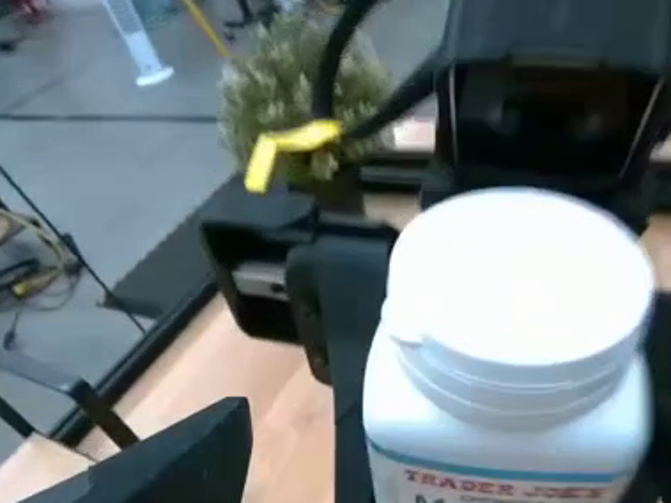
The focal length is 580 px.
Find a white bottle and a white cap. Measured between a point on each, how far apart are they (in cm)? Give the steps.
White bottle: pixel (505, 392), depth ~ 8.1 cm
White cap: pixel (521, 271), depth ~ 8.7 cm
Offset across the image ~ 1.8 cm
Depth offset = 8.7 - 8.1 = 0.6 cm
Total distance = sqrt(offset across the image**2 + depth offset**2) = sqrt(1.8**2 + 0.6**2) = 1.9 cm
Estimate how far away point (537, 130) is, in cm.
13.8
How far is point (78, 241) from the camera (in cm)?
260.0
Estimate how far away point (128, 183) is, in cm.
294.5
